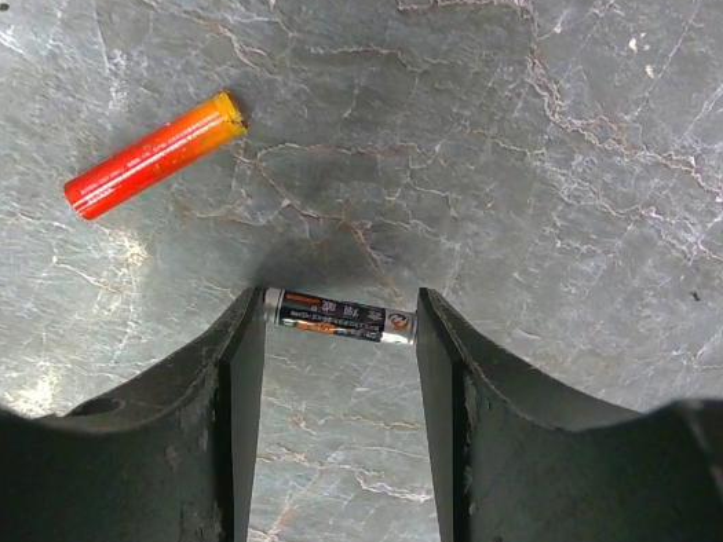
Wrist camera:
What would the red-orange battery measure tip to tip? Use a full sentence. Judging from the image, the red-orange battery is about 4.2cm long.
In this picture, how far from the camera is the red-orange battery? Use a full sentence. The estimated depth of the red-orange battery from the camera is 11.9cm.
